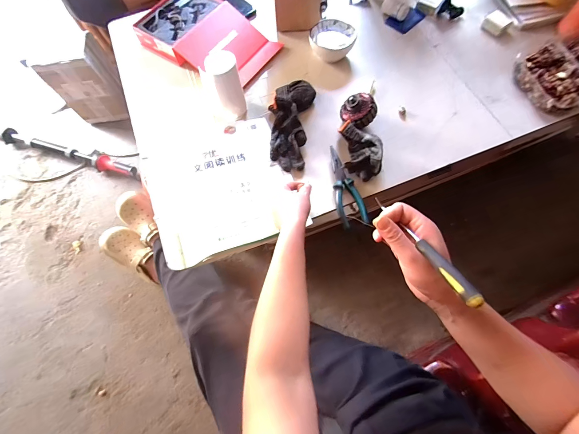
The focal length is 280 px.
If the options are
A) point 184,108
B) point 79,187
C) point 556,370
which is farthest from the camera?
point 79,187

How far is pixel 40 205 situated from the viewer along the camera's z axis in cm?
107.7

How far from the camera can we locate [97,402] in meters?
0.87

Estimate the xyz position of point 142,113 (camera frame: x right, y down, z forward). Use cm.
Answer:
(-35.5, -25.0, 68.4)

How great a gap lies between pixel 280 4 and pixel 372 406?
0.86 m

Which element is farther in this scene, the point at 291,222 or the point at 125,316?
the point at 125,316

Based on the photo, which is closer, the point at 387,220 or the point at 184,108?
the point at 387,220

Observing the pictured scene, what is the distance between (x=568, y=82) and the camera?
617 mm

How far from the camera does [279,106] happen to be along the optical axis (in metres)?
0.64

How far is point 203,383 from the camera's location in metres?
0.57

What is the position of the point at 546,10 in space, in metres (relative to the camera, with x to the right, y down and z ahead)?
(0.637, -0.512, 0.703)

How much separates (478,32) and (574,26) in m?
0.21

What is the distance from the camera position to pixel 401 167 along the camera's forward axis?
24.71 inches

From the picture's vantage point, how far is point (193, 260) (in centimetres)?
54.3

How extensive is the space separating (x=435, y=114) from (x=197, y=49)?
584 mm

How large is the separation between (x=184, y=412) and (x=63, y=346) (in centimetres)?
45.7

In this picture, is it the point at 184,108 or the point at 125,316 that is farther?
the point at 125,316

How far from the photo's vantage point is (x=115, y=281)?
990mm

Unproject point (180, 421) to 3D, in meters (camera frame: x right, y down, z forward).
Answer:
(-0.325, 0.610, 0.846)

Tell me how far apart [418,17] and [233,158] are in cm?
62.9

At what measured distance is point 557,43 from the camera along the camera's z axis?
25.09 inches

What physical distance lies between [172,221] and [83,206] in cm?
74.9

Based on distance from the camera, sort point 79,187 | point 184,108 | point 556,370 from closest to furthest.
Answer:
point 556,370 < point 184,108 < point 79,187
